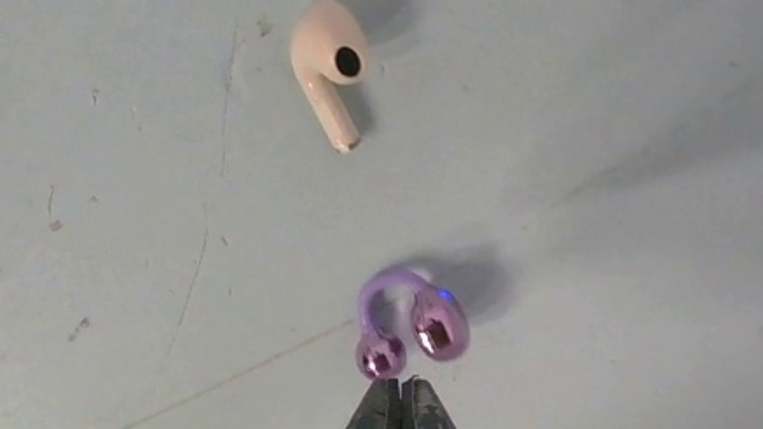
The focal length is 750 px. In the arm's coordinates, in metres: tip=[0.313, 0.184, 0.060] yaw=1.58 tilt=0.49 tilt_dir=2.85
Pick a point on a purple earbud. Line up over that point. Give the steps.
Purple earbud: pixel (437, 316)
Going straight down, the gripper lands at: (376, 306)
Offset right in the picture ≈ 0.013 m
Offset up in the picture ≈ 0.001 m
Picture right, in the arm's axes = (cos(yaw), sin(yaw)) = (cos(1.58), sin(1.58)) = (-0.009, 1.000)
Picture up, in the arm's axes = (-sin(yaw), cos(yaw)) = (-1.000, -0.009)
Move = offset right × picture right + offset up × picture up = 0.013 × (-0.009, 1.000) + 0.001 × (-1.000, -0.009) = (-0.001, 0.013) m
Target = tip + move = (0.313, 0.184) + (-0.001, 0.013) = (0.312, 0.197) m
Length of the move = √((-0.001)² + 0.013²) = 0.013 m
Already lined up (within 0.02 m)? 0.013 < 0.02, so yes
